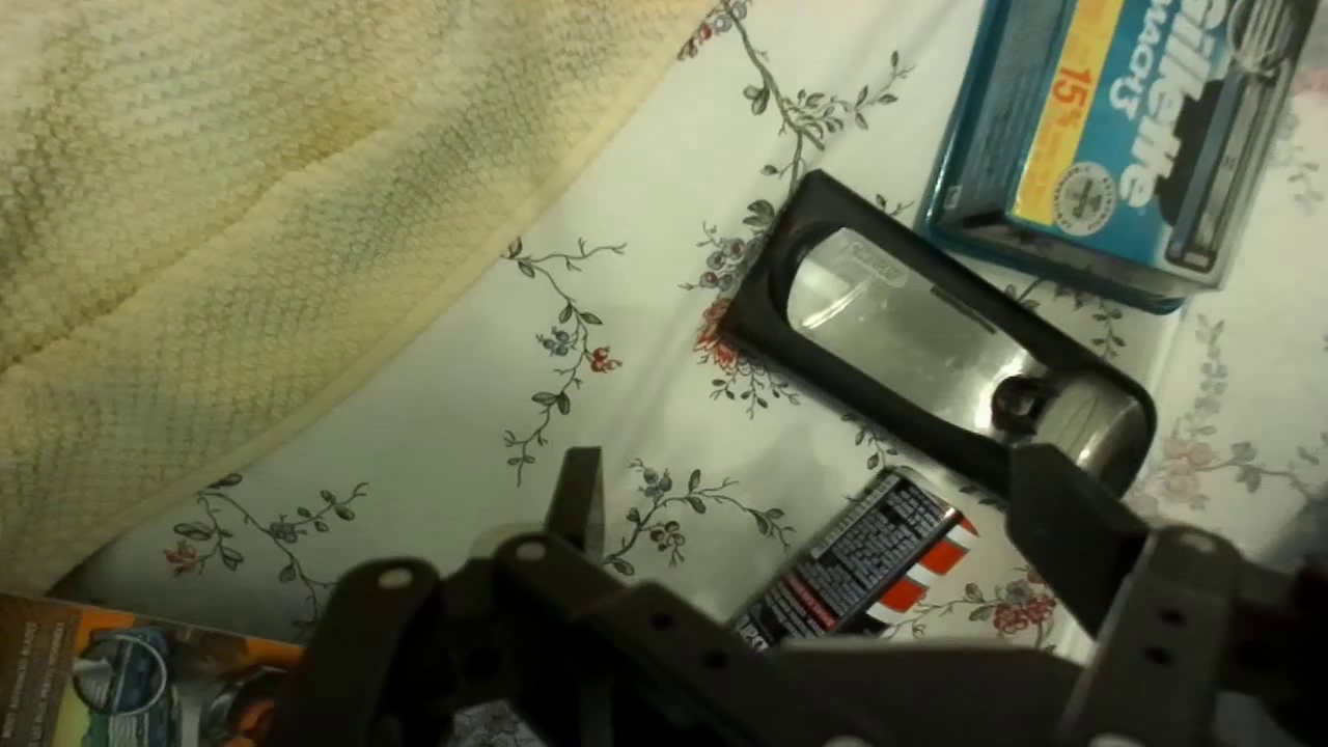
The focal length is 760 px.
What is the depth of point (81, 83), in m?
0.166
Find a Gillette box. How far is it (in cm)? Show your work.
Pixel: (1110, 155)
Opposite edges: (966, 71), (1263, 167)
Size in the image = √((1263 − 966)² + (167 − 71)²) = 312 px
Real size ≈ 9.3 cm
Distance from the camera = focal length × real size / size in the image = 760 × 9.3 / 312 = 22.7 cm
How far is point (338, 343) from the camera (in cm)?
21.6
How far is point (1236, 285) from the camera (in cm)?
27.3
